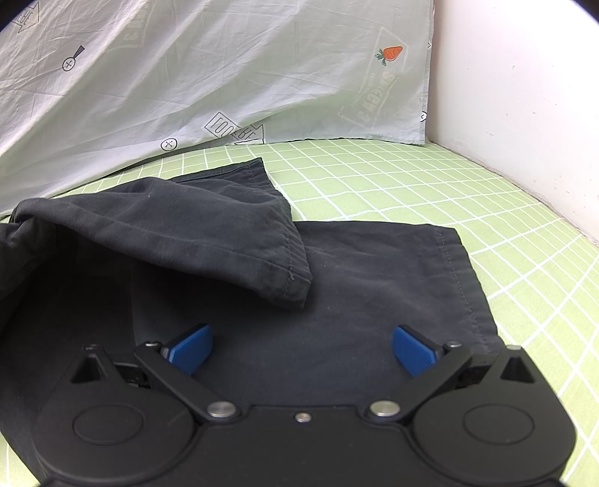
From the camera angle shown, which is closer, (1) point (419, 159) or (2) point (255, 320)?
(2) point (255, 320)

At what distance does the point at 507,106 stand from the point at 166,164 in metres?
0.619

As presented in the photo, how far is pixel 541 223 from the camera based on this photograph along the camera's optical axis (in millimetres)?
298

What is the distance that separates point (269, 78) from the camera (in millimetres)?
404

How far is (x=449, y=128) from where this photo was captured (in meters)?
0.502

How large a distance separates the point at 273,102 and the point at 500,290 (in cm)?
44.5

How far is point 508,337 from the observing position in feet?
0.498

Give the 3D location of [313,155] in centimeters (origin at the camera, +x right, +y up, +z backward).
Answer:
(1.2, 16.8, -42.3)

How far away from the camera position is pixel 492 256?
22.7cm

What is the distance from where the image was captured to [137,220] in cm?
12.3

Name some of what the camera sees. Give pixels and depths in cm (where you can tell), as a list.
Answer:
- white wall (524, 112)
- trouser legs (356, 284): 17.6 cm

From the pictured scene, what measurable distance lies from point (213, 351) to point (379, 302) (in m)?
0.096

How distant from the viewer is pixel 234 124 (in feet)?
1.450

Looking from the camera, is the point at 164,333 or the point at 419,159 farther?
the point at 419,159

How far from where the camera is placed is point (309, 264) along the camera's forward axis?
18.2 centimetres

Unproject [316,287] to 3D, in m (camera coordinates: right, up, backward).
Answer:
(0.007, -0.016, -0.169)

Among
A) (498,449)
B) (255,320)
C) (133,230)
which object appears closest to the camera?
(498,449)

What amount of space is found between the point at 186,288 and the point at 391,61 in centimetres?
54.2
